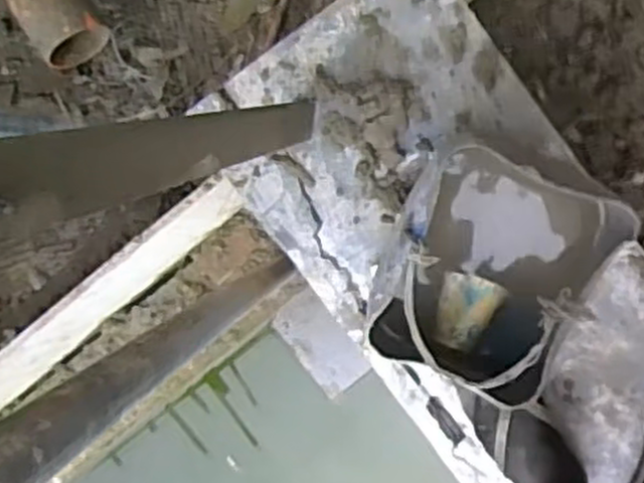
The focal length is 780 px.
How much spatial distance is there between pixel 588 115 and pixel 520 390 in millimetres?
561

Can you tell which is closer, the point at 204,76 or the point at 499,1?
the point at 499,1

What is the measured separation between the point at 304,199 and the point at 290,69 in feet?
0.60

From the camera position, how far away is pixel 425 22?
3.421ft

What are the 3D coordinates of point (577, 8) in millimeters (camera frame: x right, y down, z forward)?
(412, -375, 1215)

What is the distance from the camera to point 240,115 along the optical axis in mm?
789

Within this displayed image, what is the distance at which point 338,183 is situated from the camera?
1.09 meters

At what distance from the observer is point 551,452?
43.34 inches

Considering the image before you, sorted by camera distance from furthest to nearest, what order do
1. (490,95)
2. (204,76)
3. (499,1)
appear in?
1. (204,76)
2. (499,1)
3. (490,95)

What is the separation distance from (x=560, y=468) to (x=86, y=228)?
98.1cm

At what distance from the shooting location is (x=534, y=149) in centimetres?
104.1

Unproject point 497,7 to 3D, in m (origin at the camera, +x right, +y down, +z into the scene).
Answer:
(0.281, -0.374, 1.211)

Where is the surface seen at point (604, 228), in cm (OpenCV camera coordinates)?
(35.1, -1.6, 95.7)

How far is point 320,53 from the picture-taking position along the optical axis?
3.474 feet

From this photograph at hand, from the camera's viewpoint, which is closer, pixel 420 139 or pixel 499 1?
pixel 420 139

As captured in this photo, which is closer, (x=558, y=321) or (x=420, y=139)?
(x=558, y=321)

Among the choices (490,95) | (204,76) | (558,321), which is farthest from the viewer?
(204,76)

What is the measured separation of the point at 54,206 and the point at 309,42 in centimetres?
66.3

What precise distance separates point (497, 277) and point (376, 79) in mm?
311

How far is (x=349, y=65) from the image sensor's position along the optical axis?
1.06 m

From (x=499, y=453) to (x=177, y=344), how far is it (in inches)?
21.97

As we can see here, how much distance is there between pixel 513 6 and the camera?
121.1 centimetres

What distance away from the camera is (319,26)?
1060 millimetres
